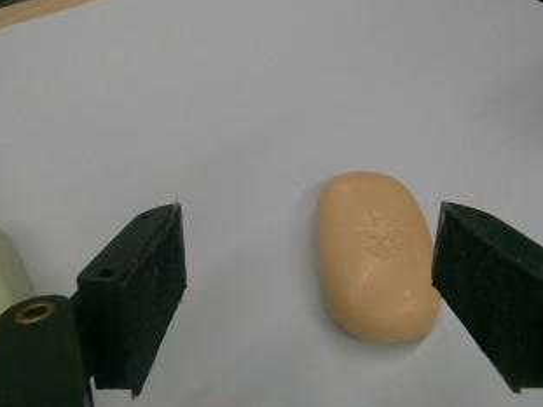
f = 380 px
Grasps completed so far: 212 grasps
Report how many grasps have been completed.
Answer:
212 grasps have been completed.
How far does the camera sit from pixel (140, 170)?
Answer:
approximately 228 millimetres
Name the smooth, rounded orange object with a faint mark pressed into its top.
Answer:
It looks like a bar of soap.
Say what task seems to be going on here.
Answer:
Picking up a bar of soap
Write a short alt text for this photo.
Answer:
An orange bar of soap lies on a white surface between two black gripper fingers.
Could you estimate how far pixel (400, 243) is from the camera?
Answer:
approximately 177 millimetres
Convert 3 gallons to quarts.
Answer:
3 gallons is 12 quarts.
